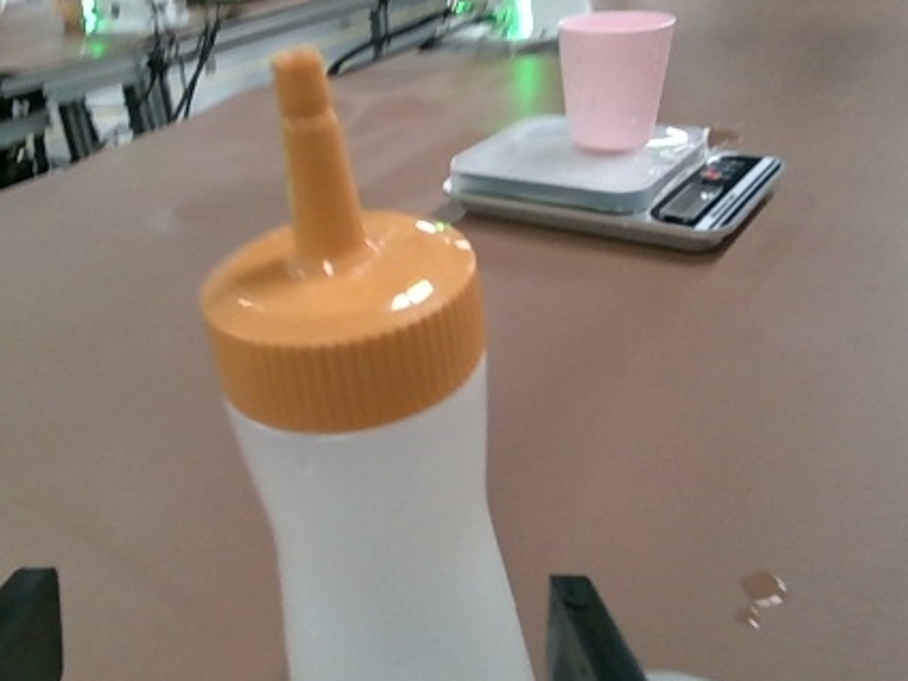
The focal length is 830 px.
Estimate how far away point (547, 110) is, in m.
0.816
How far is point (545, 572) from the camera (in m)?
0.292
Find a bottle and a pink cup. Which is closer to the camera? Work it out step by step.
Bottle: pixel (343, 318), depth ≈ 13.8 cm
Pink cup: pixel (613, 50), depth ≈ 52.9 cm
Compare the depths: 13.8 < 52.9
Closer: bottle
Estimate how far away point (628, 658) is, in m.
0.119
